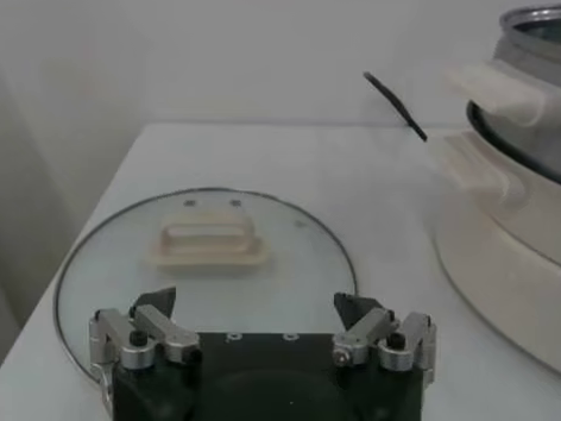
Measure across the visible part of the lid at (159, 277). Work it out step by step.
True size ≈ 28.4 cm
Edges: (55, 295), (341, 247)
Size in the image = √((341 - 55)² + (295 - 247)²) = 290 px
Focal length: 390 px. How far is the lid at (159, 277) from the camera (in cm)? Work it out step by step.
Distance = focal length · true size / size in the image = 390 · 28.4 / 290 = 38.2 cm
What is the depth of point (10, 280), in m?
0.886
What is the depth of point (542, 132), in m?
0.258
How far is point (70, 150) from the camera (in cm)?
69.5
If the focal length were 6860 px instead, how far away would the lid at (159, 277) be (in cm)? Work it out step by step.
Distance = focal length · true size / size in the image = 6860 · 28.4 / 290 = 671.8 cm
